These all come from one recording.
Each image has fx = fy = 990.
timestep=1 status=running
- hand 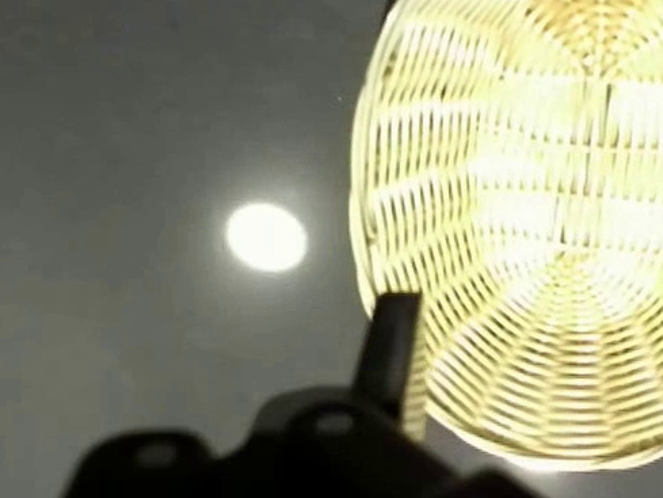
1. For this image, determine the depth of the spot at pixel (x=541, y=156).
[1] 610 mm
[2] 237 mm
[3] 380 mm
[3] 380 mm
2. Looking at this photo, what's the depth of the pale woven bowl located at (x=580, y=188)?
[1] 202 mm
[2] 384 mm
[2] 384 mm
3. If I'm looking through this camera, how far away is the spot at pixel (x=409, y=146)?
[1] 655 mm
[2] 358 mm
[2] 358 mm
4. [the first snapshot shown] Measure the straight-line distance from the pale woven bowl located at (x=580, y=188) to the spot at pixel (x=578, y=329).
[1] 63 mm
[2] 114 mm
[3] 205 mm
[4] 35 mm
[1] 63 mm
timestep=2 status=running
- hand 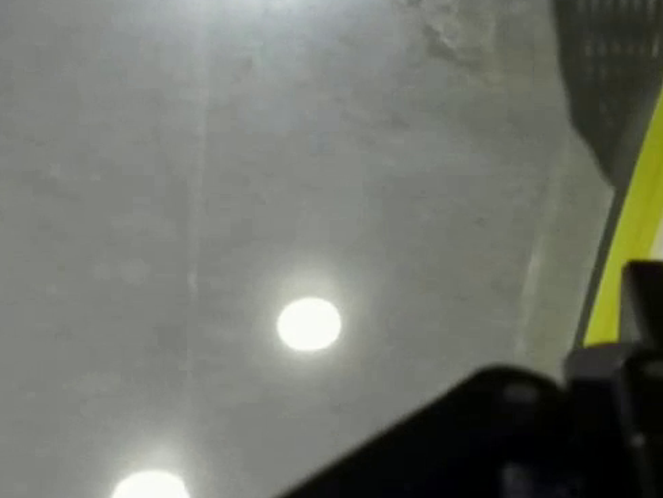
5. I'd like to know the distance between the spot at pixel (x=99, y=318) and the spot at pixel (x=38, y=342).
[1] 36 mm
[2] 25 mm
[2] 25 mm
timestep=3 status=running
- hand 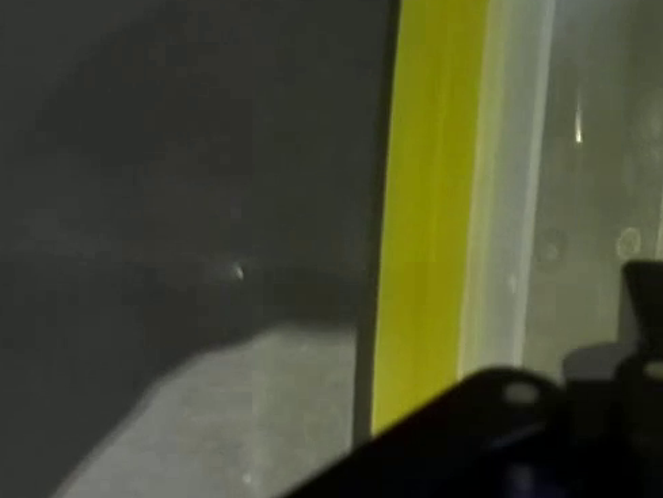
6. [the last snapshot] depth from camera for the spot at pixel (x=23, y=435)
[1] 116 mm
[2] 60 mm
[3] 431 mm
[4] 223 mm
[4] 223 mm
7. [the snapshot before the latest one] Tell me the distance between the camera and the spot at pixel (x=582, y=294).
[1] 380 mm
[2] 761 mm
[1] 380 mm
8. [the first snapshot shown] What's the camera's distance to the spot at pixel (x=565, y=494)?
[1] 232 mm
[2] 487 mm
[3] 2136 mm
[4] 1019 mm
[2] 487 mm
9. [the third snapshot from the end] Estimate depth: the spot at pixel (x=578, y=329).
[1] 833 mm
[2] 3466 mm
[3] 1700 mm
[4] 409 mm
[4] 409 mm
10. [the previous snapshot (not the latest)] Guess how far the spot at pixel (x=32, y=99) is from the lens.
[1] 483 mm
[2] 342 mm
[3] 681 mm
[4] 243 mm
[2] 342 mm
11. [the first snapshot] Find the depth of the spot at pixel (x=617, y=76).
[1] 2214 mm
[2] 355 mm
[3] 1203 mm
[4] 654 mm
[2] 355 mm
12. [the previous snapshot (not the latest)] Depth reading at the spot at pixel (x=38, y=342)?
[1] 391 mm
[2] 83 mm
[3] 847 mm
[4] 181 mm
[1] 391 mm
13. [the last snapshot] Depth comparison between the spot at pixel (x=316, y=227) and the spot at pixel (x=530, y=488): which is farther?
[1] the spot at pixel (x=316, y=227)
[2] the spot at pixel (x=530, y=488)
[1] the spot at pixel (x=316, y=227)
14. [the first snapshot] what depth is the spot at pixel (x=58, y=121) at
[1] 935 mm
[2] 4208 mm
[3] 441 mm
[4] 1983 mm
[3] 441 mm
